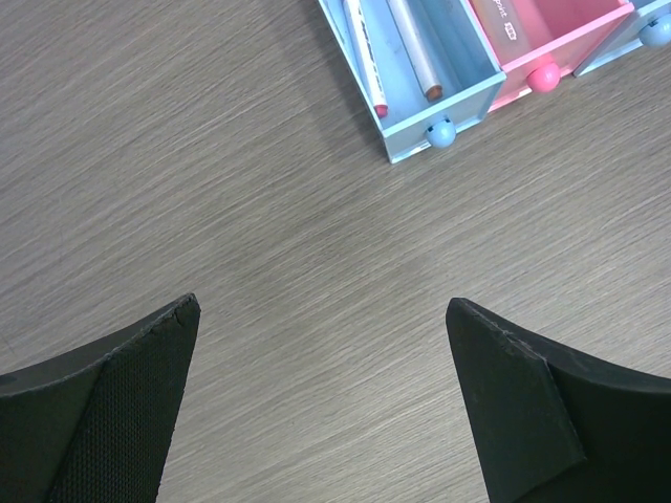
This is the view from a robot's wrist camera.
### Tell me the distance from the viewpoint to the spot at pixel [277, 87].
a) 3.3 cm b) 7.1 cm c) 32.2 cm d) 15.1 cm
c

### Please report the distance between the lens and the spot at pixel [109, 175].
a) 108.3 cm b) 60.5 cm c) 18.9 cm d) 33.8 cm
d

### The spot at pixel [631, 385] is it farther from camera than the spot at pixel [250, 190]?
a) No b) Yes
a

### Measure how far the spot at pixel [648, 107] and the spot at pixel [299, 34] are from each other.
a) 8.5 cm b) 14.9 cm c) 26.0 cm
c

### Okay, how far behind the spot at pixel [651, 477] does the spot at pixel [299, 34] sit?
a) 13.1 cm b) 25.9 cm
b

